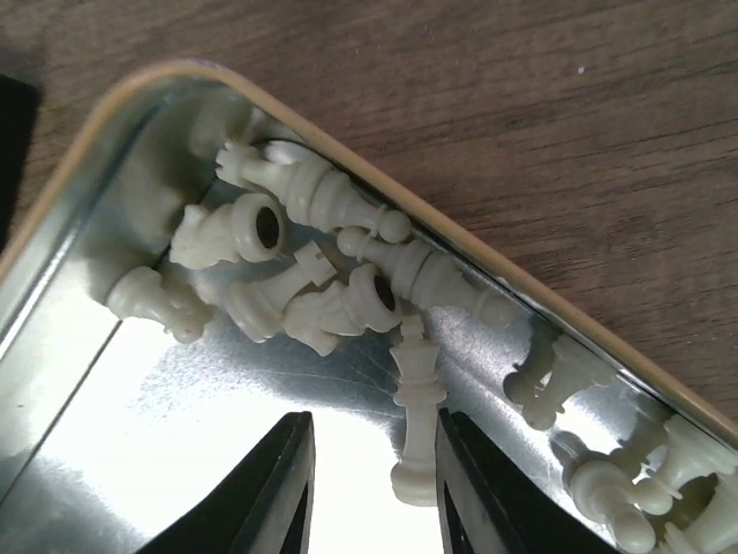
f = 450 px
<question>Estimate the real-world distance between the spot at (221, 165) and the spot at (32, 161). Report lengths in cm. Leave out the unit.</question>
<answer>7.2</answer>
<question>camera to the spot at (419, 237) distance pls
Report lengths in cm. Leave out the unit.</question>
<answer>11.6</answer>
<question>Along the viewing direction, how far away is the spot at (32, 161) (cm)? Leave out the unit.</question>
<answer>13.8</answer>
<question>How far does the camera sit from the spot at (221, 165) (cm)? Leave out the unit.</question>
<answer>11.4</answer>
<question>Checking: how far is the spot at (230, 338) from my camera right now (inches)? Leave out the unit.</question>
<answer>5.1</answer>
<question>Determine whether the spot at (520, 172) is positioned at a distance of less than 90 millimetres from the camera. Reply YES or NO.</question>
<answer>NO</answer>
